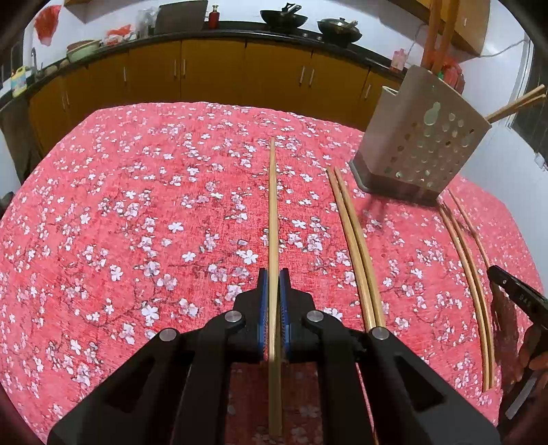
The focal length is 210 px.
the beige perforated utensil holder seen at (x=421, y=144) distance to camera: 16.0cm
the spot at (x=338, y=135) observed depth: 28.4cm
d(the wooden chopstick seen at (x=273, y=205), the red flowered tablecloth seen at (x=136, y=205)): 11.3cm
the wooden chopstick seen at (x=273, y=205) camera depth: 16.8cm
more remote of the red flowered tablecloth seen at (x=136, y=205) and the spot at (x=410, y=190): the spot at (x=410, y=190)
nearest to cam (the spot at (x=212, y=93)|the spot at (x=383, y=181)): the spot at (x=383, y=181)
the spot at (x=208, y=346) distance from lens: 5.7cm
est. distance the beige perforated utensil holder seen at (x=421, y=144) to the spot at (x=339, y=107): 126.5cm
